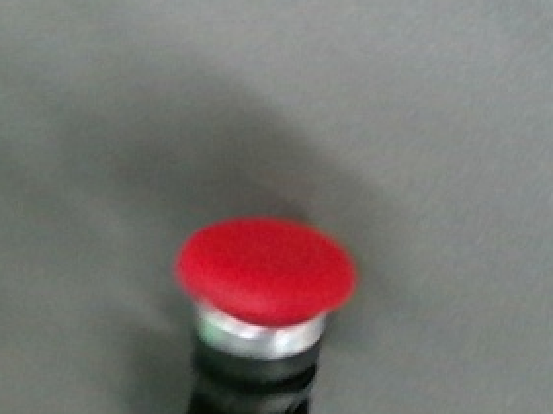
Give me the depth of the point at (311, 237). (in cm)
Approximately 17.1 centimetres.
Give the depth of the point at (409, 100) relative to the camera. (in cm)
It's 16.7 centimetres away.
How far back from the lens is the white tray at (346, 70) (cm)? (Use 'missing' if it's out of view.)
missing
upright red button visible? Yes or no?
Yes
